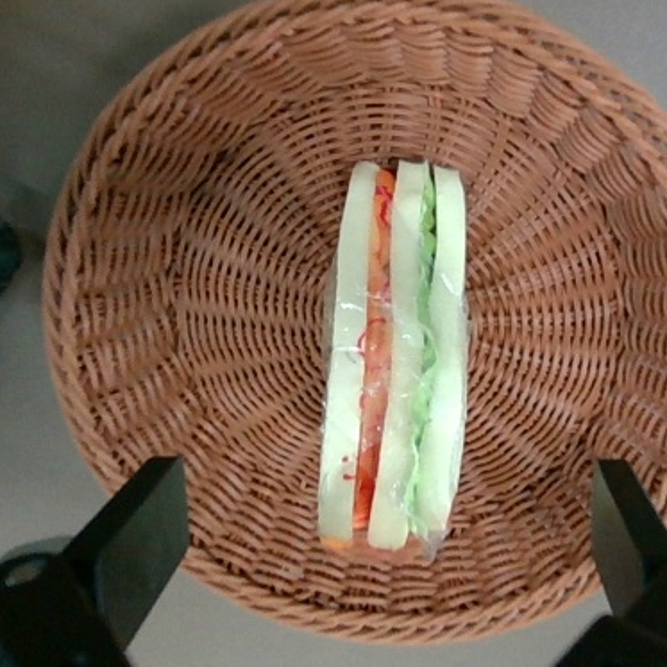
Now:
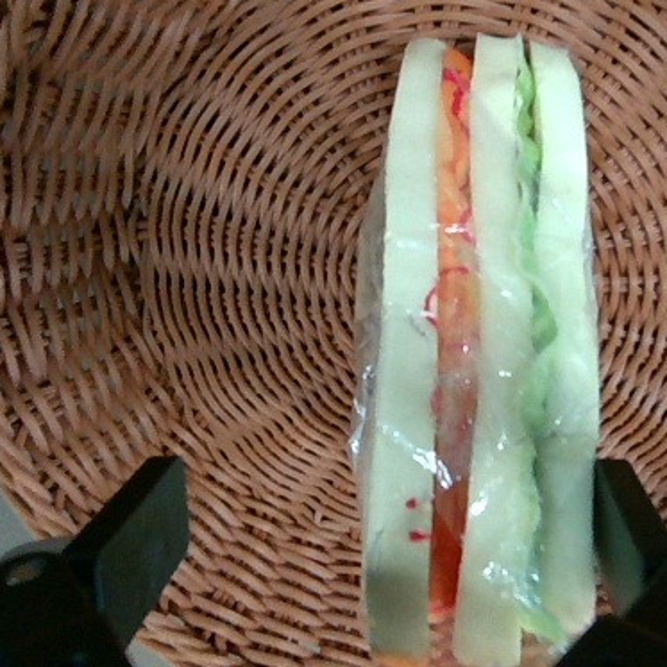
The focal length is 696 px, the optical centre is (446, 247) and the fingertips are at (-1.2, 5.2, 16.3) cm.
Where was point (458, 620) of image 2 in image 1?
[371, 524]
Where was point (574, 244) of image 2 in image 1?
[453, 303]
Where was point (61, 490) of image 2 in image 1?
[126, 463]
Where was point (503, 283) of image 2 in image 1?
[405, 329]
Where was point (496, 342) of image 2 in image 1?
[399, 366]
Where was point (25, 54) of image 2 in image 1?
[107, 179]
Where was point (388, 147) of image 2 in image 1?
[340, 240]
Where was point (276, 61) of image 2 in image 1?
[269, 171]
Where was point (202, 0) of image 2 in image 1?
[219, 133]
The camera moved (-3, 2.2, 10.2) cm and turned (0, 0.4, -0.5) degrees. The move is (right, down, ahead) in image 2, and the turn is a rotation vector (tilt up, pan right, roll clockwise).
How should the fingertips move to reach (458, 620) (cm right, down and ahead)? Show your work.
Match in image 1: (371, 524)
Lens distortion: small
Corrected for the turn = (371, 524) rotated by (0, -0.4, 0.5) degrees = (364, 524)
Shift in y = 524 − 620 = -96 px
Pixels from centre = 524 − 247 = 277 px
Depth = (focal length × move down − pixels from centre × move ahead) ÷ shift = (696 × 2.2 − 277 × 10.2) ÷ (-96) = (1531.2 − 2825.4) ÷ (-96) = -1294.2 ÷ (-96) = 13.5 cm
Right of the camera = (x − centre x) × depth ÷ focal length = (458 − 446) × 13.5 ÷ 696 = 0.2 cm
Down from the camera = (y − centre y) × depth ÷ focal length = (620 − 247) × 13.5 ÷ 696 = 7.2 cm
Offset = (right, down, depth) − fingertips = (0.2, 7.2, 13.5) − (-1.2, 5.2, 16.3) = (1.4, 2.0, -2.8) cm
Between the fingers? maybe
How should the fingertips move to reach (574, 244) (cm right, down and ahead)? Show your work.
Match in image 1: (453, 303)
Lens distortion: small
Corrected for the turn = (453, 303) rotated by (0, -0.4, 0.5) degrees = (448, 303)
Shift in x = 448 − 574 = -126 px
Pixels from centre = 448 − 446 = 2 px
Depth = (focal length × move right − pixels from centre × move ahead) ÷ shift = (696 × (-3) − 2 × 10.2) ÷ (-126) = (-2088 − 20.4) ÷ (-126) = -2108.4 ÷ (-126) = 16.7 cm
Right of the camera = (x − centre x) × depth ÷ focal length = (574 − 446) × 16.7 ÷ 696 = 3.1 cm
Down from the camera = (y − centre y) × depth ÷ focal length = (244 − 247) × 16.7 ÷ 696 = -0.1 cm
Offset = (right, down, depth) − fingertips = (3.1, -0.1, 16.7) − (-1.2, 5.2, 16.3) = (4.3, -5.3, 0.4) cm
Between the fingers? no
